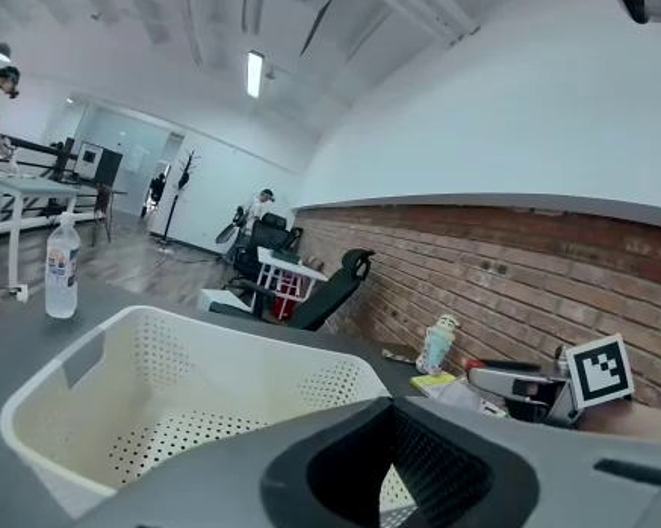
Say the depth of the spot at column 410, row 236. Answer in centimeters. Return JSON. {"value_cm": 118.8}
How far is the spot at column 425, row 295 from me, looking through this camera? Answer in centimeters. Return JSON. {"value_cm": 95.3}
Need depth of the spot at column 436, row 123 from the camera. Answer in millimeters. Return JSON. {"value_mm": 1070}
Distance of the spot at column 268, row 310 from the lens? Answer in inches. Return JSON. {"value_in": 113.1}
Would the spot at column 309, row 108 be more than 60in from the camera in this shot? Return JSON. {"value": true}
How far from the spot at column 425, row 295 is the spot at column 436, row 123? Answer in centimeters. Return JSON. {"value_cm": 94.4}
